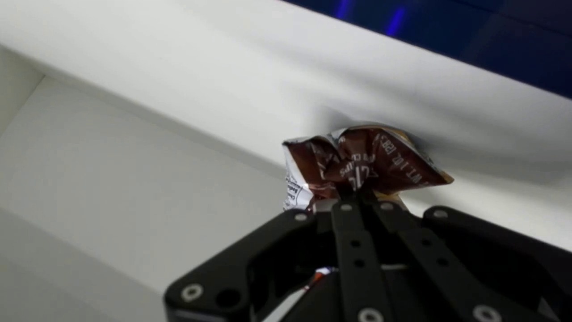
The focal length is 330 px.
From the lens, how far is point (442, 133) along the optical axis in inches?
6.06

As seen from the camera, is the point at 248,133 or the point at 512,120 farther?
the point at 248,133

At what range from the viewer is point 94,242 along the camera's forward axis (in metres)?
0.417

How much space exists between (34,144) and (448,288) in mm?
544

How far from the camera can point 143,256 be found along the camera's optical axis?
0.413 metres

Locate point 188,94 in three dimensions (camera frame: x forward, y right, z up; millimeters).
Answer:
(269, -82, 55)

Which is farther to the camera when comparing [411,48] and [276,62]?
[276,62]

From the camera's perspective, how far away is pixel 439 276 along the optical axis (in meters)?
0.083

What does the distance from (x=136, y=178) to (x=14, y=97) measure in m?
0.204

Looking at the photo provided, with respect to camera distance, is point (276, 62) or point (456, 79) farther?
point (276, 62)

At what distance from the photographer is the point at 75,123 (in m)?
0.460

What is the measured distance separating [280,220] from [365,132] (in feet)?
0.200

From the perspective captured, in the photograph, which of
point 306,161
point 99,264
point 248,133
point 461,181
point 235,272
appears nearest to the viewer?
point 235,272

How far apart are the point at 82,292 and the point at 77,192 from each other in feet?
0.415

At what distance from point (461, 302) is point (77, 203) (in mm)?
478

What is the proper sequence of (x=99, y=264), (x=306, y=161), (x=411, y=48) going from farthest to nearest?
1. (x=99, y=264)
2. (x=306, y=161)
3. (x=411, y=48)

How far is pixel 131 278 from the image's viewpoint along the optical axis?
40.6 cm

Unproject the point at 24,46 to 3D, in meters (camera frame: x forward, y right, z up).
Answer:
(0.367, -0.295, 0.128)

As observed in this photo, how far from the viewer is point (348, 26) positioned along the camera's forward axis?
4.58 inches

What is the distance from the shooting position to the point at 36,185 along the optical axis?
43.9 centimetres

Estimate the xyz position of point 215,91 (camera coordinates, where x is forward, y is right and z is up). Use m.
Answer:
(0.238, -0.053, 0.051)

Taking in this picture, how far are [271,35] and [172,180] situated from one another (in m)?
0.343

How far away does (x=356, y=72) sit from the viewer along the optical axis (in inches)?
5.47
